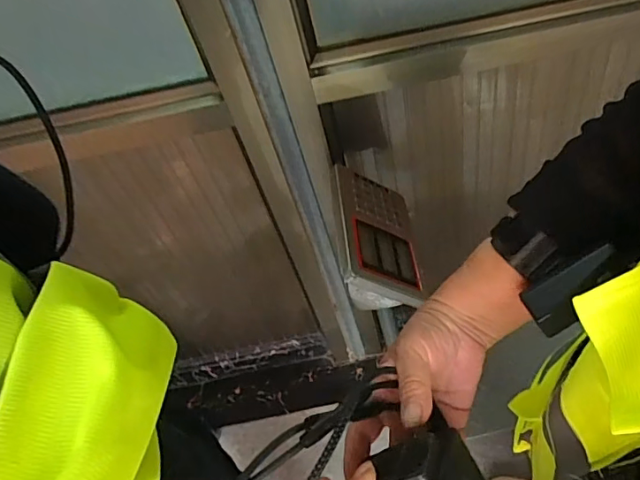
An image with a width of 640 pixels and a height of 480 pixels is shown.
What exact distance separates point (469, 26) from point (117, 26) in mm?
502

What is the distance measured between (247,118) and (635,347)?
0.674 metres

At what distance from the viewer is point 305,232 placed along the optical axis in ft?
3.294

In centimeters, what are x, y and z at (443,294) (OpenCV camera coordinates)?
(9.6, 4.2, 37.2)

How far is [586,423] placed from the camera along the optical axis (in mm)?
261

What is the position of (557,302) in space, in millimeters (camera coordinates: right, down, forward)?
(157, 42, 312)

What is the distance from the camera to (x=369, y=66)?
745mm

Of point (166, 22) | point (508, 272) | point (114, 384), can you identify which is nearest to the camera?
point (114, 384)

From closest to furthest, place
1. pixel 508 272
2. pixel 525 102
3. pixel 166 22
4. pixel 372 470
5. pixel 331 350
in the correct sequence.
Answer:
pixel 372 470
pixel 508 272
pixel 166 22
pixel 525 102
pixel 331 350

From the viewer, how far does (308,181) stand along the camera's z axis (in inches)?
35.07

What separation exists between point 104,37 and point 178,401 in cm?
98.3

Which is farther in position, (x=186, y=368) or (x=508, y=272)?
(x=186, y=368)

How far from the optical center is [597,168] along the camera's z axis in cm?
32.8

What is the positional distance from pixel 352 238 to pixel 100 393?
52.3cm

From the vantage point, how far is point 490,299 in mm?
352

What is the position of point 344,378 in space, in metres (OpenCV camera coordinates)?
(0.071, 0.378, 1.351)

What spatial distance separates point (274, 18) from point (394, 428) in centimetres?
55.5

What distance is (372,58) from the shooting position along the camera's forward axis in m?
0.745

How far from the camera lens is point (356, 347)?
1.331 m

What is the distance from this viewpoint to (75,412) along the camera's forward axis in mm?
222

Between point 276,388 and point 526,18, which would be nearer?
point 526,18

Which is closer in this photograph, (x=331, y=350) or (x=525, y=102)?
(x=525, y=102)

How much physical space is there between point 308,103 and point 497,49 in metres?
0.295
